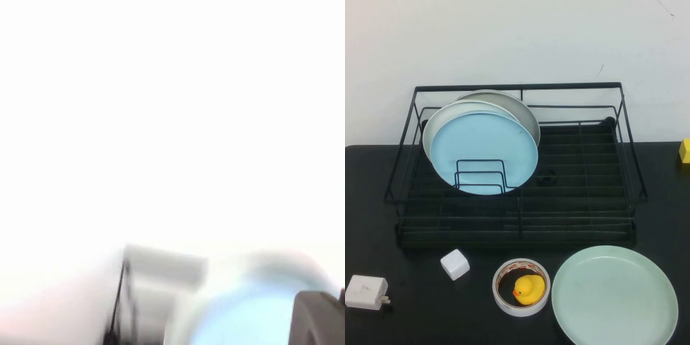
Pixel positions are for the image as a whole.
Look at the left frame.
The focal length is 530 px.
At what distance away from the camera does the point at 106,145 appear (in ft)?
2.085

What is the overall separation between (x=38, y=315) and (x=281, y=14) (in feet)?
1.551

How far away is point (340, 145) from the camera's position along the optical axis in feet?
2.260

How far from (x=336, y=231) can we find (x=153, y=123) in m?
0.285

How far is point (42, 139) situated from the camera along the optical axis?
619mm

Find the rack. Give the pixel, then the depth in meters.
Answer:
[120,328], 0.704 meters

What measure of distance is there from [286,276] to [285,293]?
0.053 m

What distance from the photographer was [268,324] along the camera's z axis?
53.2 cm

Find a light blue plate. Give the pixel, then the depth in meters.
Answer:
(236,337), 0.529 meters

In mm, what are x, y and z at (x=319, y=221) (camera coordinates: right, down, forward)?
(189, 64, 712)

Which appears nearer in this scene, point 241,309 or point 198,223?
point 241,309

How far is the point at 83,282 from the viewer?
2.237ft

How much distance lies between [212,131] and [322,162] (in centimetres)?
14.9

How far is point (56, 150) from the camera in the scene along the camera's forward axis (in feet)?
2.055

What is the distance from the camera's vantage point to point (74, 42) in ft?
1.927

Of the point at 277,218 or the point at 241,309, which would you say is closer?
the point at 241,309

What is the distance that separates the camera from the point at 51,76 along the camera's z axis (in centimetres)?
59.6

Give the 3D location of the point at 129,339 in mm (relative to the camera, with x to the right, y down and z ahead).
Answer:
(-57, 226, 709)
